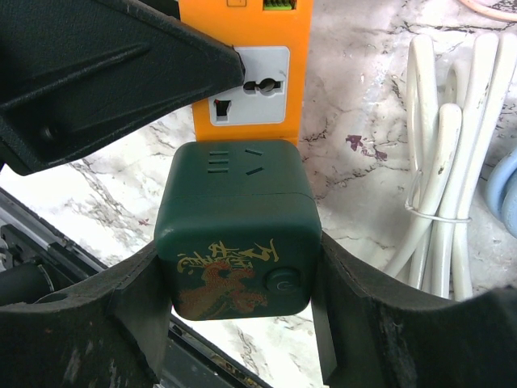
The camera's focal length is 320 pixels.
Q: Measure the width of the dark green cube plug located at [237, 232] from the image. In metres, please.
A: A gripper closing on the dark green cube plug located at [237, 232] needs an opening of about 0.055 metres.
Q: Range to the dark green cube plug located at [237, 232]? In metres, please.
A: From the viewpoint of this photo, the dark green cube plug located at [237, 232] is 0.101 metres away.
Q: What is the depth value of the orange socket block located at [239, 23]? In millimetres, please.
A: The z-distance from the camera to the orange socket block located at [239, 23] is 117 millimetres.
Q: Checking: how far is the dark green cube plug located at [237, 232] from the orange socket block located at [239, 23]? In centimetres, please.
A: A string stretched from the dark green cube plug located at [237, 232] to the orange socket block located at [239, 23] would measure 7.7 centimetres.
